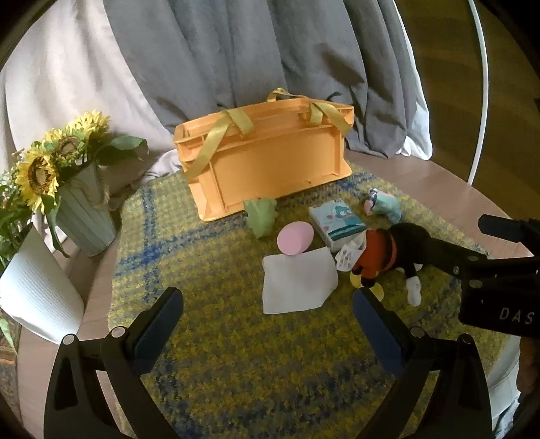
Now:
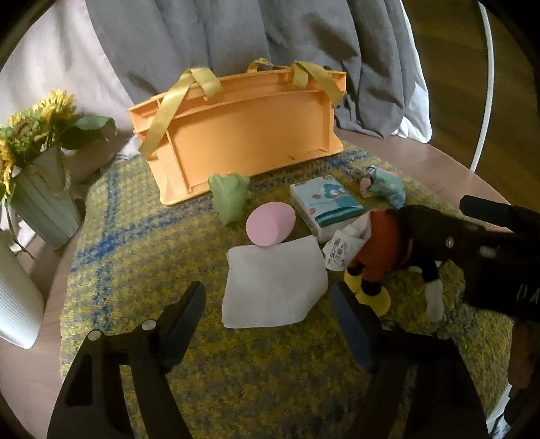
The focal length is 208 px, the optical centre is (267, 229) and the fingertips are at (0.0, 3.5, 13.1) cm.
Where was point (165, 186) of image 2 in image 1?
[204, 205]
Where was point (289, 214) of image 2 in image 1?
[309, 230]
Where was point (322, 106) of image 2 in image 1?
[333, 138]
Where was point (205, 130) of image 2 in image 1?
[240, 160]
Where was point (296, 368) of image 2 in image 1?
[315, 341]
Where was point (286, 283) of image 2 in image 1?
[307, 281]
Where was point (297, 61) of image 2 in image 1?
[313, 101]
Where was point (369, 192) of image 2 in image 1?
[371, 211]
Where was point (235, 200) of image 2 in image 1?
[267, 219]
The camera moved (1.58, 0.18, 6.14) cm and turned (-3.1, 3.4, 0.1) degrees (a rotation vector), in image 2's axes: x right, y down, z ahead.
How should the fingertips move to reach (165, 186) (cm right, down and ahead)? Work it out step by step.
Same point in image 1: (204, 205)
Lens distortion: too large to triangulate
Estimated depth ≈ 24.3 cm
Right of the camera ≈ -13.3 cm
Down from the camera ≈ -5.6 cm
From the fingertips = (right, down, depth) − fingertips = (-13.3, -5.6, 24.3) − (0.0, 3.5, 13.1) = (-13.3, -9.1, 11.2) cm
Would the fingertips close on that exact spot? no
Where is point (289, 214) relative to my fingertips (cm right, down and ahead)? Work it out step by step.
Same point in image 1: (309, 230)
Lens distortion: small
Without the rotation = (309, 230) rotated by (3.1, -3.4, -0.1) degrees = (296, 219)
Disparity in x = 296 − 289 = 7 px, too small to triangulate
Estimated depth ≈ 18.9 cm
Right of the camera = (x − centre x) × depth / focal length = (289 − 267) × 18.9 / 208 = 2.0 cm
Down from the camera = (y − centre y) × depth / focal length = (214 − 229) × 18.9 / 208 = -1.4 cm
From the fingertips = (right, down, depth) − fingertips = (2.0, -1.4, 18.9) − (0.0, 3.5, 13.1) = (2.0, -4.9, 5.8) cm
Would the fingertips close on that exact spot? no
